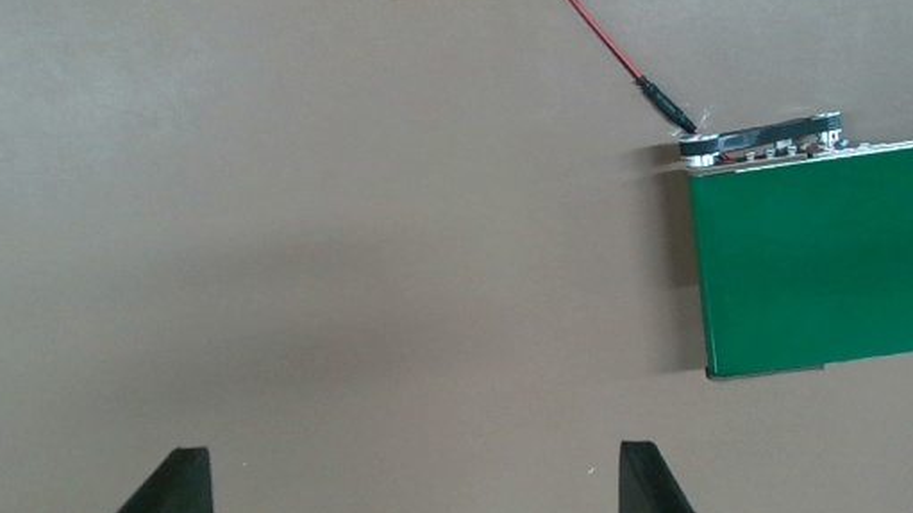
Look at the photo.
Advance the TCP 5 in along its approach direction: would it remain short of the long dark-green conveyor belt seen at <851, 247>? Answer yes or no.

Yes.

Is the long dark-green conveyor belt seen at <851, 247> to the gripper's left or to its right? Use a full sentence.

Relative to my fingers, the long dark-green conveyor belt seen at <851, 247> is on my right.

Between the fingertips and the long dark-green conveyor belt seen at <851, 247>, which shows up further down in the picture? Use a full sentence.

In the picture, the fingertips appear further down.

